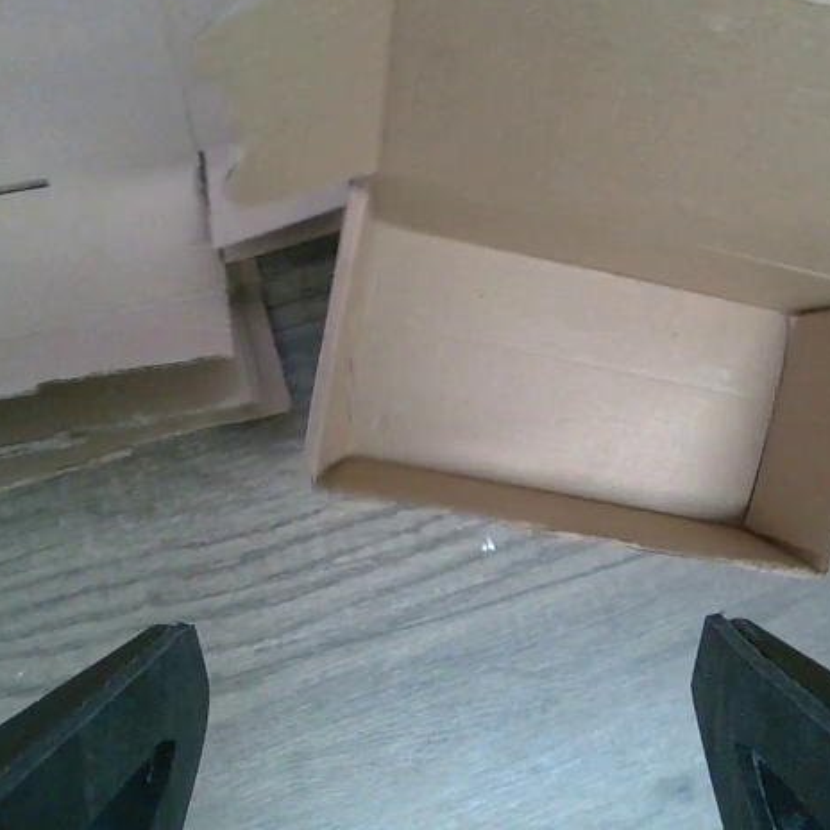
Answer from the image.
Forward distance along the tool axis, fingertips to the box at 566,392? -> Roughly 18.1 centimeters.
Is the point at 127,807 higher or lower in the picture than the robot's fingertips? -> Lower.
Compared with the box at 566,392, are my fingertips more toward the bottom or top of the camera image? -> Bottom.
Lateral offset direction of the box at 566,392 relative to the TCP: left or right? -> Right!
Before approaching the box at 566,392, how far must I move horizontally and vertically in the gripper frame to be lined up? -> 4.6 centimeters to the right and 4.0 centimeters down.
